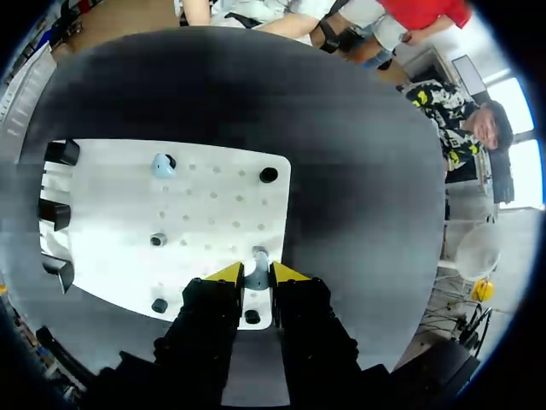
### How far is pixel <241, 119> from me, looking through this camera?
~15.1 cm

### How far is pixel <364, 302> from me, looking through this camera?
~17.0 cm

### How far is pixel <195, 140> from me, looking through this camera?
~14.2 cm

### How far is pixel <390, 250> from me, looking through this camera?
~18.2 cm

### How far is pixel <225, 77> from me, looking through this camera?
~15.1 cm

### How far is pixel <350, 151> from me, looking through this camera?
~17.4 cm

### What's the depth of pixel <374, 324> in this frame?
~17.4 cm

